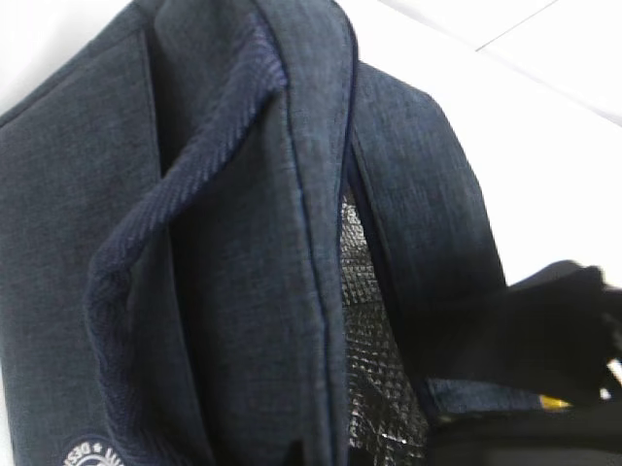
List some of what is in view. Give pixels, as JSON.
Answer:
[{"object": "loop handle", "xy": [134, 229]}]

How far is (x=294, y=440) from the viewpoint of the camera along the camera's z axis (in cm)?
12.2
